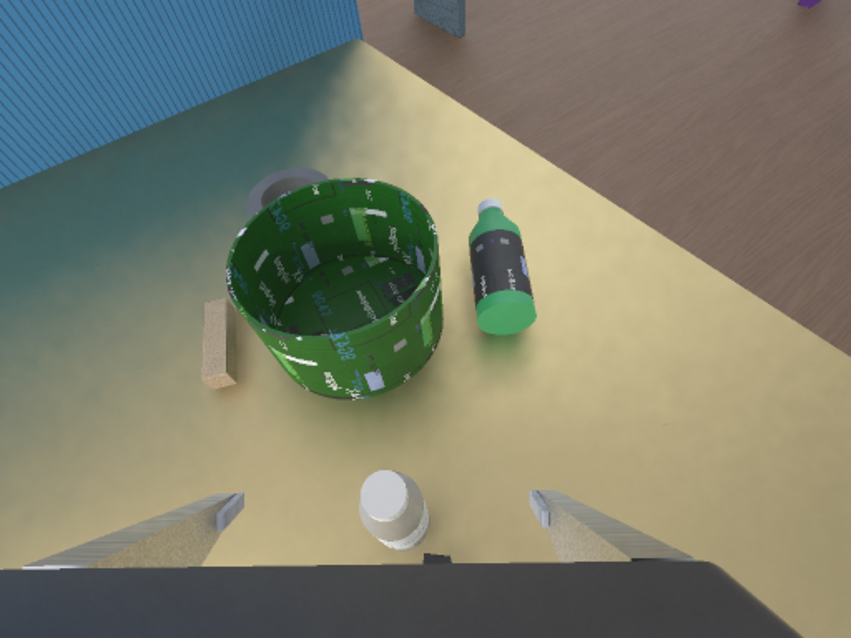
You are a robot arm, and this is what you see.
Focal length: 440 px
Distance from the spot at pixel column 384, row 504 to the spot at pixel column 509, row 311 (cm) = 22.5
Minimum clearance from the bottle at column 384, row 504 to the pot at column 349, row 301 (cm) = 9.7
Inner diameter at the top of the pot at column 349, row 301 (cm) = 18.4
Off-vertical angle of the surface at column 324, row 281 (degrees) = 90
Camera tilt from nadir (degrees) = 34
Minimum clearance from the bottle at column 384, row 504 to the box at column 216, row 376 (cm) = 20.1
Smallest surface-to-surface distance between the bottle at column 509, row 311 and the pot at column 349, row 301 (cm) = 3.4
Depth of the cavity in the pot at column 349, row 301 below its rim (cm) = 11.5
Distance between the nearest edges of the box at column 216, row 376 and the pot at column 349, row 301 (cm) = 4.2
